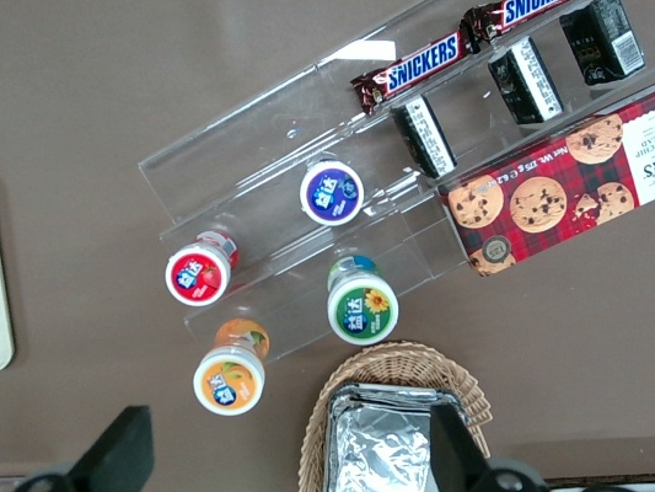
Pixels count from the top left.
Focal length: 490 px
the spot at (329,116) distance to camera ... 22.1 in
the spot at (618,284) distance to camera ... 24.2 in
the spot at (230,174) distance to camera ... 22.4 in
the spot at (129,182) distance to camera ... 22.6 in
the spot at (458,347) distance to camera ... 24.7 in
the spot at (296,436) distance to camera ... 25.6 in
